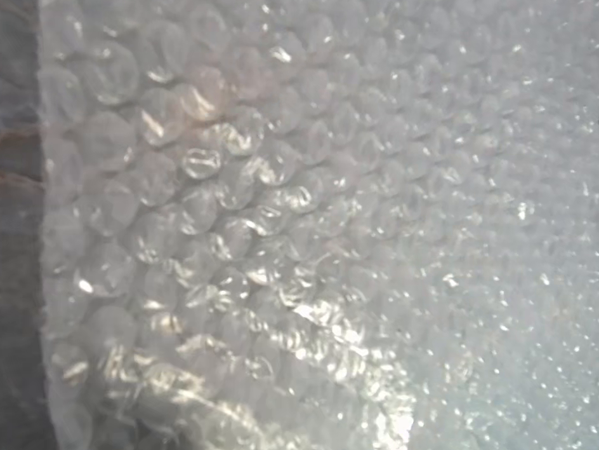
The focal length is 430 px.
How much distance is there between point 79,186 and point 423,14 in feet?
0.307

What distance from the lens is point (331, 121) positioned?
10.3 cm

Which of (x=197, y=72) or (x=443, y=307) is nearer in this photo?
(x=197, y=72)

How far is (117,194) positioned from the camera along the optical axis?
7.4cm

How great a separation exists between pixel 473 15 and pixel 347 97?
0.164 feet

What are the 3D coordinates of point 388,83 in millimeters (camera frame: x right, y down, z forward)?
(19, -31, 114)

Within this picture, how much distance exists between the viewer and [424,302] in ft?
0.432

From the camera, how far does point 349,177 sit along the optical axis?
0.108 metres

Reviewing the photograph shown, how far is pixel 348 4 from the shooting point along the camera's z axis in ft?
0.340

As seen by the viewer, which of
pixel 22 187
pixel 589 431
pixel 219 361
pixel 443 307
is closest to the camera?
pixel 22 187

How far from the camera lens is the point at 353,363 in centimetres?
11.6

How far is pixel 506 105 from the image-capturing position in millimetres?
150

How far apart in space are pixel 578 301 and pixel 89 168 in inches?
7.37

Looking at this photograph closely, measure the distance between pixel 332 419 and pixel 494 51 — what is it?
10.6 cm

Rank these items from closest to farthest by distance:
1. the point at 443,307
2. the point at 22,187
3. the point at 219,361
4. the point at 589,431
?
the point at 22,187 → the point at 219,361 → the point at 443,307 → the point at 589,431

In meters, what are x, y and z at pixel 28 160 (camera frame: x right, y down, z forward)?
(-0.046, -0.011, 0.065)

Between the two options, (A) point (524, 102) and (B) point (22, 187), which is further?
(A) point (524, 102)

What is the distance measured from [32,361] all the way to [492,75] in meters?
0.139

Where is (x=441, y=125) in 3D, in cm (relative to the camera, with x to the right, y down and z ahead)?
(3.5, -2.4, 12.9)

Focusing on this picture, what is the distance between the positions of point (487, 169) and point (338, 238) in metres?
0.061

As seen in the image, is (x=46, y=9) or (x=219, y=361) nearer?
(x=46, y=9)

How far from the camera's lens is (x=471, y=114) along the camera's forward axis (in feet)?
0.452

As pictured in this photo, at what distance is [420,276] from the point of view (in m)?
0.130
